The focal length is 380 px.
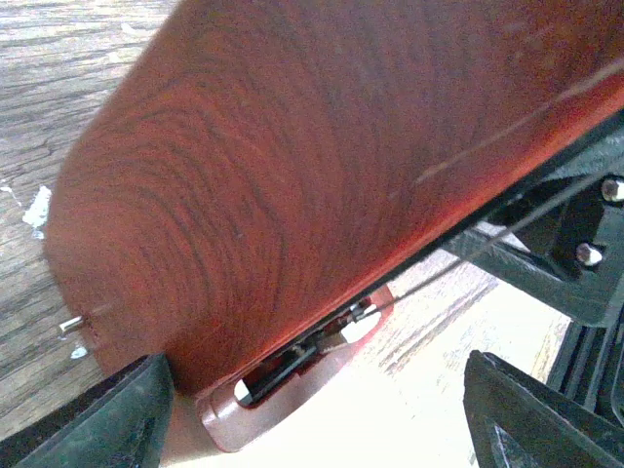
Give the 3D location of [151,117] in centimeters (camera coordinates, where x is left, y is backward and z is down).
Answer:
(3.7, -8.6, -2.7)

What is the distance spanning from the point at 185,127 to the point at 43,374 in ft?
0.368

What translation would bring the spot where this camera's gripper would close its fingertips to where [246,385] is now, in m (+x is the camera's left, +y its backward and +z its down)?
(0.020, -0.008, 0.006)

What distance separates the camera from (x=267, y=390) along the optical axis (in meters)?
0.105

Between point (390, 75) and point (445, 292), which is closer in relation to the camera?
point (390, 75)

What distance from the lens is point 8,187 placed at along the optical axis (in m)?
0.148

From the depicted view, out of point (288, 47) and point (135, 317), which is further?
point (135, 317)

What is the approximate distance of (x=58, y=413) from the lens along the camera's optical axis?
6.3 cm

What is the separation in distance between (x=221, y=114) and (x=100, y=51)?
0.527 feet

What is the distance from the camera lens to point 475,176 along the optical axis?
0.055m

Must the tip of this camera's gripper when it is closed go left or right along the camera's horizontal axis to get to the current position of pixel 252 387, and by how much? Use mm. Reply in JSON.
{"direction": "left", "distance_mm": 18}

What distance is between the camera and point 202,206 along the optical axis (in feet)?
0.275

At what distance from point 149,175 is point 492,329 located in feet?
0.856

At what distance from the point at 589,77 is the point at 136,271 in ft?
0.345

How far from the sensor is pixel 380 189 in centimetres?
6.2

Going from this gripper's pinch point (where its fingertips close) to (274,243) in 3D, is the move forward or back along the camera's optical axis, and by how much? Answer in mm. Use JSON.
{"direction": "back", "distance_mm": 20}

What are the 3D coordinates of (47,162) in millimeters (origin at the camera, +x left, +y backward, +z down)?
(112, -158, -31)

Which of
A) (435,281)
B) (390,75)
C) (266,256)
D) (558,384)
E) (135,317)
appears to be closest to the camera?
(390,75)

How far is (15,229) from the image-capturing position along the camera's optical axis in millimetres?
144

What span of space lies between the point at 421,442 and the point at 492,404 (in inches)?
5.88

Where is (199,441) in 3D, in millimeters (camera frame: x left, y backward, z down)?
(31, -101, 54)

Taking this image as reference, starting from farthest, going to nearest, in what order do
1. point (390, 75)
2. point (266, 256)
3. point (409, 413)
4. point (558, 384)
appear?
point (558, 384) → point (409, 413) → point (266, 256) → point (390, 75)

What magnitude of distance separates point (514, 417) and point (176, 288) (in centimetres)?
7.9

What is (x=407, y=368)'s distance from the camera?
0.220m

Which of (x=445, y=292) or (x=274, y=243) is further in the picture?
(x=445, y=292)

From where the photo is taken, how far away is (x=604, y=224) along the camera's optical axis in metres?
0.114

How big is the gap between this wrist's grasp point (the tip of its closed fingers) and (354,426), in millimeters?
113
